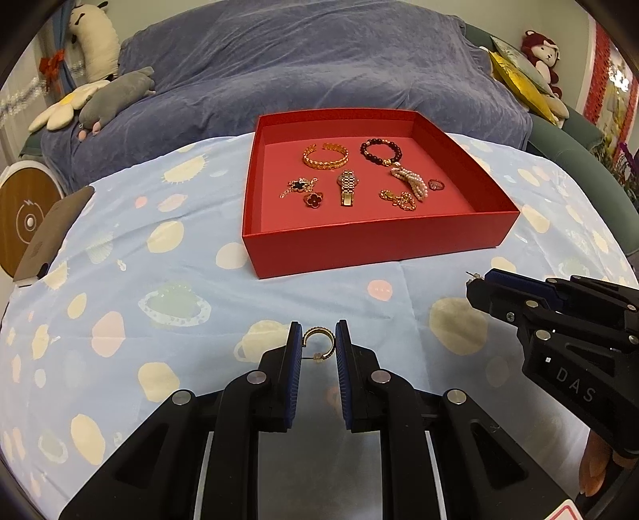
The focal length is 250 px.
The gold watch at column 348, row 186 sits 24.8 cm from the camera.
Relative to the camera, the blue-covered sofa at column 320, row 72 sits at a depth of 66.7 cm.
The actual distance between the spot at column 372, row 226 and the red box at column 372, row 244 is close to 2.0 cm.
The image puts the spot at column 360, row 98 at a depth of 66.1 cm.
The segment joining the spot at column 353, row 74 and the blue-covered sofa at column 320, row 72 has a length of 11.6 cm.
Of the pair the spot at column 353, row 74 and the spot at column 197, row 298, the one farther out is the spot at column 353, row 74.
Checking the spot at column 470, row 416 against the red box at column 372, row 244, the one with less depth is the spot at column 470, row 416.
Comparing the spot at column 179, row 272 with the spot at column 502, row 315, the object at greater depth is the spot at column 179, row 272.
